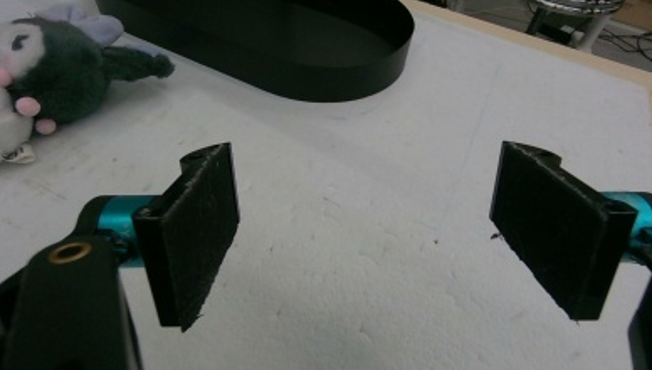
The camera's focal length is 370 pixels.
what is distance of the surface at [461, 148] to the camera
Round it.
The depth is 0.24 meters.
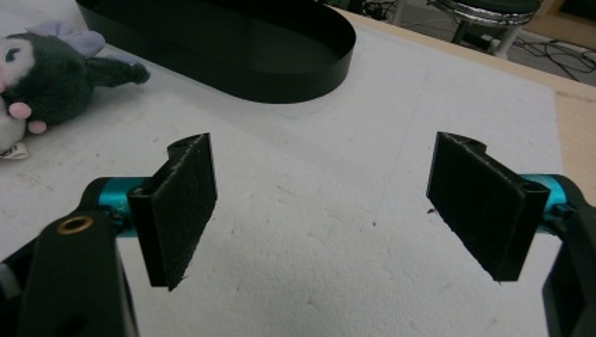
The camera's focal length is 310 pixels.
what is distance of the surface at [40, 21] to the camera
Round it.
The depth is 0.31 meters.
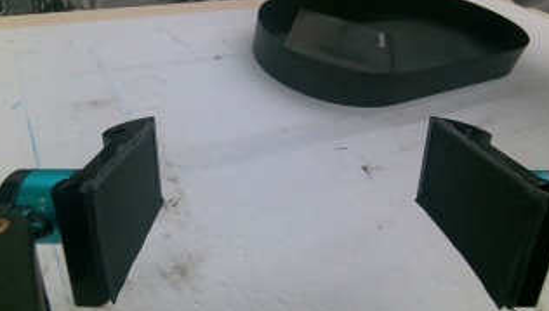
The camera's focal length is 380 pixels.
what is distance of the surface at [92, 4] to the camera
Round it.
The depth is 1.59 meters.
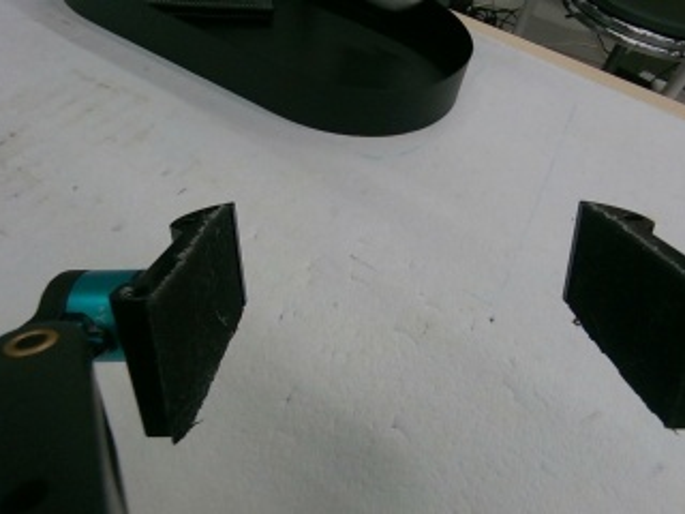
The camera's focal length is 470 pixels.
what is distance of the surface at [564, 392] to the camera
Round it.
The depth is 0.17 meters.
